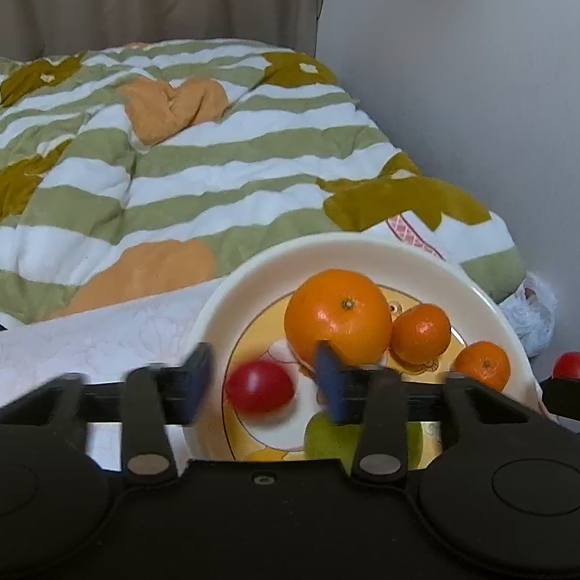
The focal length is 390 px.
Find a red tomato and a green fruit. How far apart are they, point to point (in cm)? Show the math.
Red tomato: at (260, 386), depth ≈ 17.7 cm
Green fruit: at (333, 438), depth ≈ 14.9 cm
Difference across the image ≈ 3.4 cm
Depth difference = 17.7 - 14.9 = 2.8 cm
Total distance = sqrt(difference across the image^2 + depth difference^2) = sqrt(3.4^2 + 2.8^2) = 4.4 cm
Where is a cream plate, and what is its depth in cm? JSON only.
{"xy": [370, 249], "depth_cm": 24.7}
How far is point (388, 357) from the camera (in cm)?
22.3
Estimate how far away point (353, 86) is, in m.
1.019
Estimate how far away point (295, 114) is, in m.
0.733
